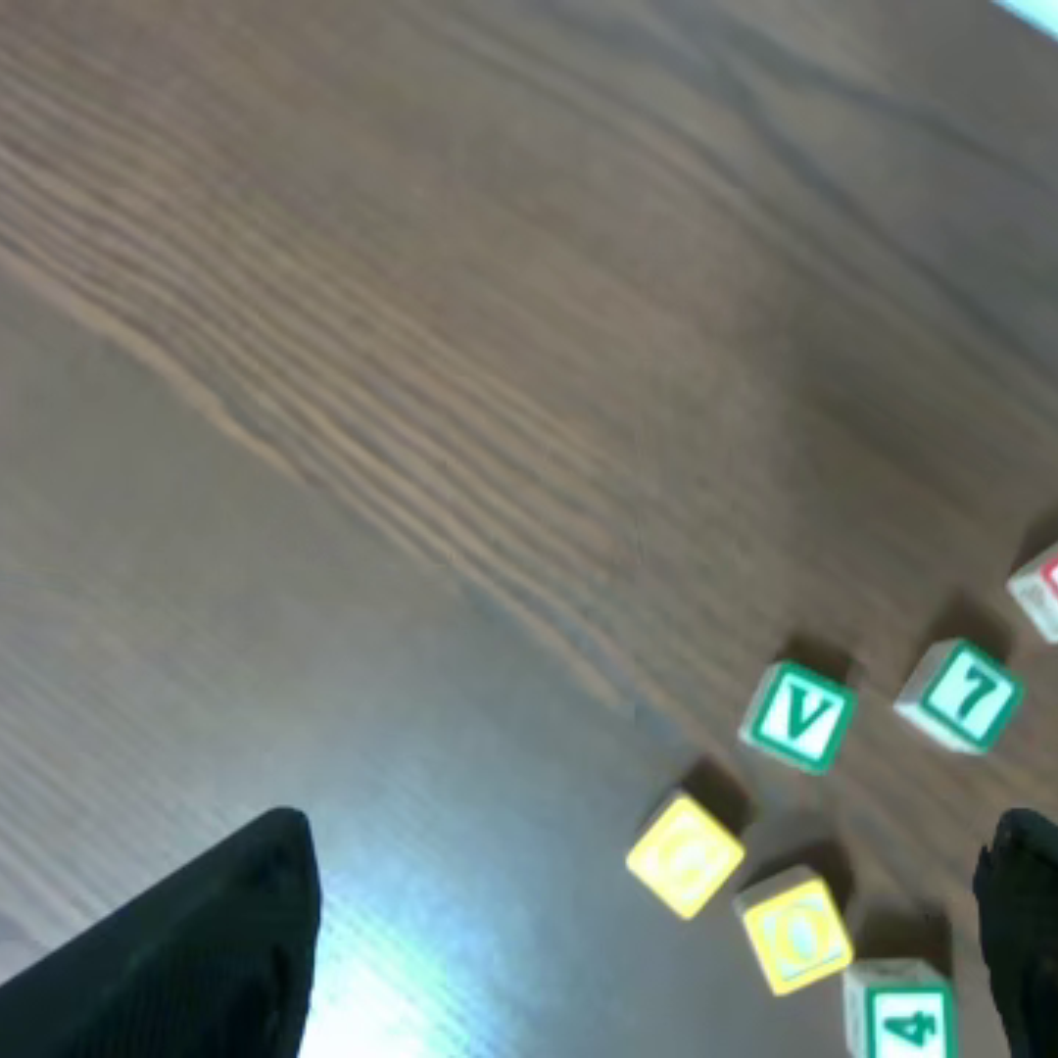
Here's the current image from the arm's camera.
For my lab report, what is the width of the green-edged cube at column 800, row 709 (inches)?
=> Probably around 1.3 inches.
What's the camera depth reading for the green-edged cube at column 800, row 709 (inches)?
=> 13.2 inches, roughly.
Depth of the yellow cube at column 683, row 856 from the viewer (inches)?
=> The camera is 12.8 inches from the yellow cube at column 683, row 856.
With the gripper opened to 0.7 inches, will the yellow cube at column 683, row 856 fit between the fingers? True or false?
=> False
